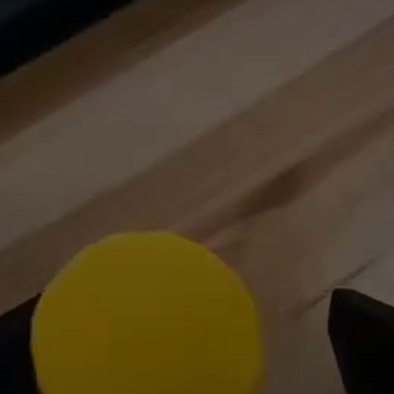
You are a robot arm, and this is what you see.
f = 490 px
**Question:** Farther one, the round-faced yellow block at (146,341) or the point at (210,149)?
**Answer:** the point at (210,149)

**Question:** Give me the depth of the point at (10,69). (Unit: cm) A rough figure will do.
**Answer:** 13 cm

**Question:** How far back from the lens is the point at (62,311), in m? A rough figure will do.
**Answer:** 0.06 m

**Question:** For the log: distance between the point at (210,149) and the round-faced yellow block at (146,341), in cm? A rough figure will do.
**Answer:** 8 cm

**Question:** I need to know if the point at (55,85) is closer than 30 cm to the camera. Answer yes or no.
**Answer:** yes

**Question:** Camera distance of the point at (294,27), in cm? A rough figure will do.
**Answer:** 14 cm

